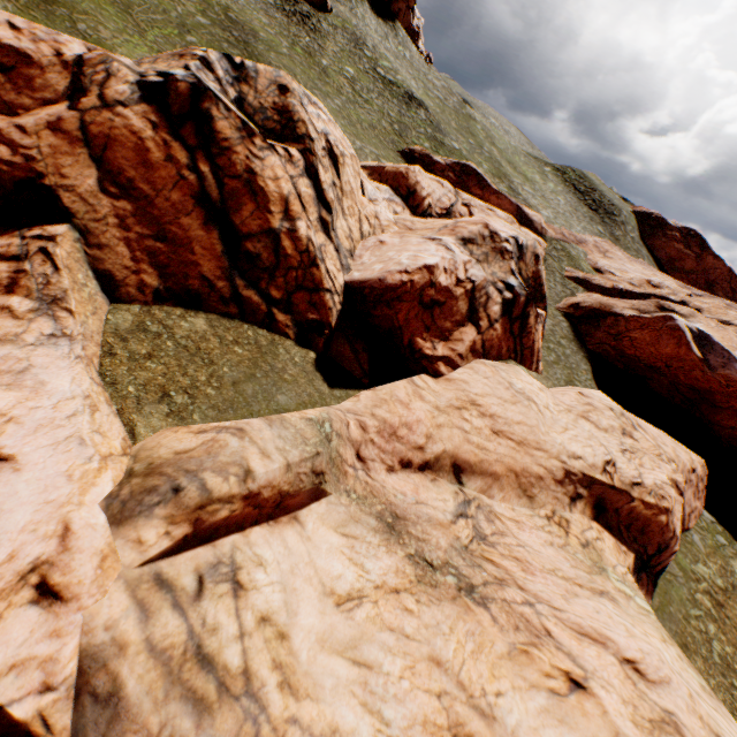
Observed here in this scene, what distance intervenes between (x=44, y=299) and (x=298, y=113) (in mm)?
13166

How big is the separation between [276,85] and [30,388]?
52.7ft

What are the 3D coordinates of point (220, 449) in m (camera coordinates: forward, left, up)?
(9.98, 4.01, -2.20)

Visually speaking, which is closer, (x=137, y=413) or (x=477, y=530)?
(x=137, y=413)

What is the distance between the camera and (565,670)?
8.44 m

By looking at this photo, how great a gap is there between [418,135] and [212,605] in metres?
47.2

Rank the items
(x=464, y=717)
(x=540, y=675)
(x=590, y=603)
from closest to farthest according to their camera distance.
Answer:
(x=464, y=717) → (x=540, y=675) → (x=590, y=603)

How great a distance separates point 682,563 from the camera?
64.1ft

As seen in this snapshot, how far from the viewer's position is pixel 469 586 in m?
10.3

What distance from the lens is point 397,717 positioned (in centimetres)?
752

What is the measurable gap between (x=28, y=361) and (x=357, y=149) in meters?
29.4

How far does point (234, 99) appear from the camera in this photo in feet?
53.1

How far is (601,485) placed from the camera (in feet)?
52.2

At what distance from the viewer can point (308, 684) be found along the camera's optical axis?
7695mm

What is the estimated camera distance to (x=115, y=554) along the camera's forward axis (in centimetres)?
787

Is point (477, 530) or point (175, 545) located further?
point (477, 530)

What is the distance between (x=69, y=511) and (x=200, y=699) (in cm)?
447

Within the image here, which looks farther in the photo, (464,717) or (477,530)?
(477,530)

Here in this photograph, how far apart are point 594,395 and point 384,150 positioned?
28.9 m

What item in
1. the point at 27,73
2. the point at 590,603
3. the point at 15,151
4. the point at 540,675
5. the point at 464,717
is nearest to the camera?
the point at 464,717

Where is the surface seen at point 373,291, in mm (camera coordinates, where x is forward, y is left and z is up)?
(16844, -237, 3500)

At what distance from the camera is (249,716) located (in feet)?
22.4

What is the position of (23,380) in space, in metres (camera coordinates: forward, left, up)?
(9.84, 9.21, -0.32)
